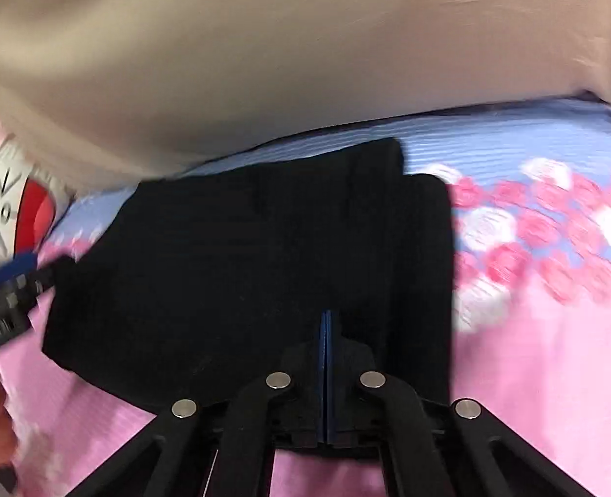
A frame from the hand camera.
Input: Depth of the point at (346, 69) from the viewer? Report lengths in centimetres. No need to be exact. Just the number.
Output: 20
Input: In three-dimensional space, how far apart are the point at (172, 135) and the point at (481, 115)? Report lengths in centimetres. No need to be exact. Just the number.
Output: 32
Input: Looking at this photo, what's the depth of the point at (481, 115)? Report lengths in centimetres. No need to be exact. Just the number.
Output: 22
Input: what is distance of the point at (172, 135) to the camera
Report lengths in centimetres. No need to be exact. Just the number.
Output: 30
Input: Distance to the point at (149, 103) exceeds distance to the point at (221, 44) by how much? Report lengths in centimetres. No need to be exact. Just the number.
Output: 6
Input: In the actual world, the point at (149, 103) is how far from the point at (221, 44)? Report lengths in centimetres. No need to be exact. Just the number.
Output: 11
